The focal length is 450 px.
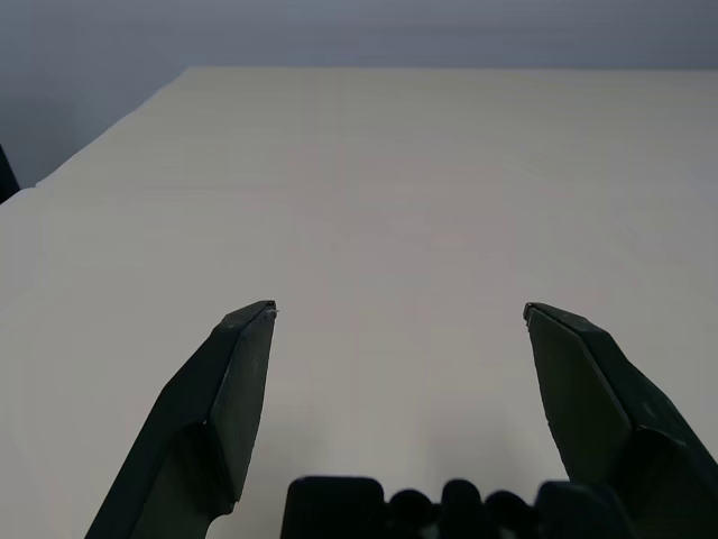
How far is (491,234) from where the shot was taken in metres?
0.302

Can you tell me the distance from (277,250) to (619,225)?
0.795 ft

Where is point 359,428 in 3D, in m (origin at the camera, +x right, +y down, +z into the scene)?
(0.001, 0.062, 0.178)

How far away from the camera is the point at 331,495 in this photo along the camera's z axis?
6.1 cm

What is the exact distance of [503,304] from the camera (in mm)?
242

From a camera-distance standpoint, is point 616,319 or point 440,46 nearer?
point 616,319

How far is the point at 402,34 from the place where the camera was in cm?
70.2

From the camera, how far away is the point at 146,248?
281 millimetres

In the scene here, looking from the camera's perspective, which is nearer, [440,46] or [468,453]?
[468,453]

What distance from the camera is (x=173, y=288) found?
24.9cm

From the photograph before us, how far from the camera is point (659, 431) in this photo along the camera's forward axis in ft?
0.230

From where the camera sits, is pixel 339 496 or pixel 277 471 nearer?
pixel 339 496

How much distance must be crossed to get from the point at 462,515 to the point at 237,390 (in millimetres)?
49

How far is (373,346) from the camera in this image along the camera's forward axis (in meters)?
0.215

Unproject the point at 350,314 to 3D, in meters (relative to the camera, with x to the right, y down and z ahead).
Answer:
(-0.004, 0.022, 0.233)

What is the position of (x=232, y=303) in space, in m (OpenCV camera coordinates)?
(-0.068, 0.017, 0.239)

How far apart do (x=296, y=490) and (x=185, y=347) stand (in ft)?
0.552

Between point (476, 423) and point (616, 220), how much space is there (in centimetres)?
22.2

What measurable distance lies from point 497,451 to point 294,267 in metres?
0.151

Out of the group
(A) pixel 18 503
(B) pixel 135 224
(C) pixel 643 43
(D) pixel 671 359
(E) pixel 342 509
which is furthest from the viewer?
(C) pixel 643 43

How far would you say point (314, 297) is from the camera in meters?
0.245

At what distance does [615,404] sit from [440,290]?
17.5cm

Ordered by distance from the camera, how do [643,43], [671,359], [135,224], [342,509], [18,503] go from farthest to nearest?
[643,43] → [135,224] → [671,359] → [18,503] → [342,509]
